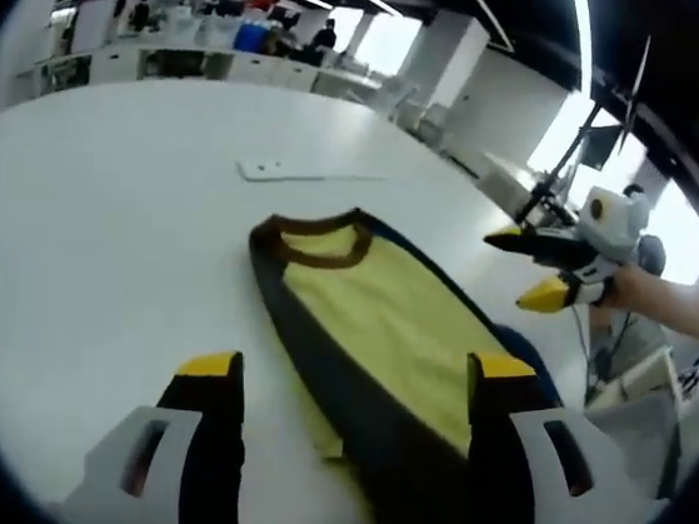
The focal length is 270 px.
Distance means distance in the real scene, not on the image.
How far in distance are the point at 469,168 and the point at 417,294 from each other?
5.01m

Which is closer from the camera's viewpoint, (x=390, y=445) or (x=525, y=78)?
(x=390, y=445)

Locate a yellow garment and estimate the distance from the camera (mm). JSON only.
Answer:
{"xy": [374, 325], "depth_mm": 233}

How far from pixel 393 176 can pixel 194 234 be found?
416 millimetres

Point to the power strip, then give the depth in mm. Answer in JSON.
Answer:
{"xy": [300, 174], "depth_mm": 384}

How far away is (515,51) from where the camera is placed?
9.729 feet

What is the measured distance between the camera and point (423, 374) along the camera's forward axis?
211mm

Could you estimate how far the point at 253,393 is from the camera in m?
0.16

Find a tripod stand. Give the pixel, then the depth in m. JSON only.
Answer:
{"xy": [553, 178], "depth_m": 0.732}

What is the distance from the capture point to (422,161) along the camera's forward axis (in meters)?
0.72

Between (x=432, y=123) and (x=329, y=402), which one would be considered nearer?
(x=329, y=402)

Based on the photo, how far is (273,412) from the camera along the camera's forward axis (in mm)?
156

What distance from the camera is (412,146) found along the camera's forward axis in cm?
81.6

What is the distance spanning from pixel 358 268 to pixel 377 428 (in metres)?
0.17

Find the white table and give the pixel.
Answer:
[93,225]

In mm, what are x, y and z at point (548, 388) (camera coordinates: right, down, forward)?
(257, 171, 244)

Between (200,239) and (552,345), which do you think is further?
(552,345)

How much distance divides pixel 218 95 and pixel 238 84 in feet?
0.60

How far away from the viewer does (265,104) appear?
58.6cm

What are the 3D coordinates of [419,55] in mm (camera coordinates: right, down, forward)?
(1177, -3441, 3353)

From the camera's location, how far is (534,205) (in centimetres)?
80.8
